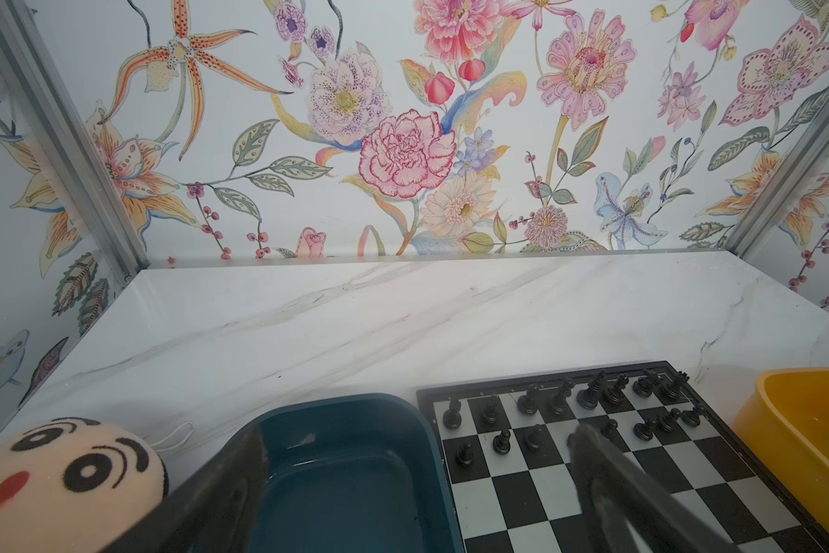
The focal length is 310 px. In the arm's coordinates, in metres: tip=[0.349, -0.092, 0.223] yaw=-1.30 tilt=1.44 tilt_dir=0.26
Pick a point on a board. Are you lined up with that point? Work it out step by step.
Board: pixel (517, 507)
Going straight down, the gripper lands: below the picture
Gap right in the picture ~ 0.100 m
Gap up in the picture ~ 0.057 m
Picture right, in the arm's axes = (cos(yaw), sin(yaw)) = (cos(-1.30), sin(-1.30)) = (0.267, -0.964)
Picture up, in the arm's axes = (-sin(yaw), cos(yaw)) = (0.964, 0.267)
Move = gap right * picture right + gap up * picture up = 0.100 * (0.267, -0.964) + 0.057 * (0.964, 0.267) = (0.082, -0.081) m
Target = tip + move = (0.349, -0.092) + (0.082, -0.081) = (0.431, -0.173) m
Distance to move = sqrt(0.082**2 + (-0.081)**2) = 0.115 m
Lined up (within 0.02 m)? 0.115 >= 0.02, so no
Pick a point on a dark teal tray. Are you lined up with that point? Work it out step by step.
Dark teal tray: pixel (356, 486)
Going straight down, the gripper lands: below the picture
Gap right in the picture ~ -0.034 m
Gap up in the picture ~ 0.076 m
Picture right, in the arm's axes = (cos(yaw), sin(yaw)) = (cos(-1.30), sin(-1.30)) = (0.267, -0.964)
Picture up, in the arm's axes = (-sin(yaw), cos(yaw)) = (0.964, 0.267)
Move = gap right * picture right + gap up * picture up = -0.034 * (0.267, -0.964) + 0.076 * (0.964, 0.267) = (0.064, 0.053) m
Target = tip + move = (0.349, -0.092) + (0.064, 0.053) = (0.413, -0.039) m
Distance to move = sqrt(0.064**2 + 0.053**2) = 0.083 m
Lined up (within 0.02 m)? 0.083 >= 0.02, so no
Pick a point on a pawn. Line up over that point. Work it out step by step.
Pawn: pixel (502, 439)
Going straight down, the gripper lands: below the picture
Gap right in the picture ~ 0.095 m
Gap up in the picture ~ 0.102 m
Picture right, in the arm's axes = (cos(yaw), sin(yaw)) = (cos(-1.30), sin(-1.30)) = (0.267, -0.964)
Picture up, in the arm's axes = (-sin(yaw), cos(yaw)) = (0.964, 0.267)
Move = gap right * picture right + gap up * picture up = 0.095 * (0.267, -0.964) + 0.102 * (0.964, 0.267) = (0.124, -0.064) m
Target = tip + move = (0.349, -0.092) + (0.124, -0.064) = (0.473, -0.156) m
Distance to move = sqrt(0.124**2 + (-0.064)**2) = 0.140 m
Lined up before the move (within 0.02 m)? 0.140 >= 0.02, so no
